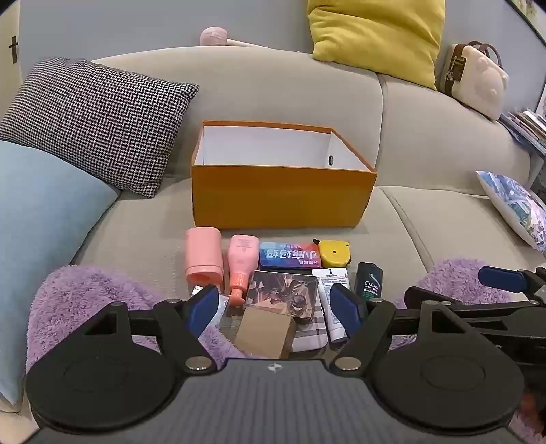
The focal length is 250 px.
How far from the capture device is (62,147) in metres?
0.332

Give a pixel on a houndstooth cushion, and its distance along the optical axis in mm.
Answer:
(99, 115), 342 mm

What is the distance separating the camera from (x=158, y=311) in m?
0.085

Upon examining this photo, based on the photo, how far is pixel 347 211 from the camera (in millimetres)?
411

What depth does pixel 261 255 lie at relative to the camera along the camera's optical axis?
0.360m

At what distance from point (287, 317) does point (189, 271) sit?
0.423 feet

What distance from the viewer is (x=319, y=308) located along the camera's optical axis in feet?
1.040

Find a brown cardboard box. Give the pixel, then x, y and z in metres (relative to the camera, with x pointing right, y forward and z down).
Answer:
[264,333], at (-0.009, 0.260, 0.112)

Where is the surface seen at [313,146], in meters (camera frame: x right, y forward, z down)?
(0.087, 0.522, -0.176)

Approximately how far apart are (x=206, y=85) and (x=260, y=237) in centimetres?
31.9

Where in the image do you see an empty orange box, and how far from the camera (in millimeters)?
(278, 198), 374 millimeters

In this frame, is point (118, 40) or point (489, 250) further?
point (489, 250)

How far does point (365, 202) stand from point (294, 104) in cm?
25.5

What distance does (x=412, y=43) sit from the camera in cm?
44.7

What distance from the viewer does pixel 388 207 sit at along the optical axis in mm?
508

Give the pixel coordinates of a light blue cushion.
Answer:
[38, 218]

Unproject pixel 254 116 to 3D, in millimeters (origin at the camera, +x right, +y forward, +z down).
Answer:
(-38, 487, -229)

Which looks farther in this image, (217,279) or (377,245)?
(377,245)

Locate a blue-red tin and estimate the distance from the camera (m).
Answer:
(290, 254), 0.370 m

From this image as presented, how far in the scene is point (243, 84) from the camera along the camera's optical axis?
45.2 cm

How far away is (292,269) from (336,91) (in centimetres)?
39.5

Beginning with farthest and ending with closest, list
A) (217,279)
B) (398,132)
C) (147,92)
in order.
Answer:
(398,132) > (147,92) > (217,279)

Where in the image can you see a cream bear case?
(477, 82)
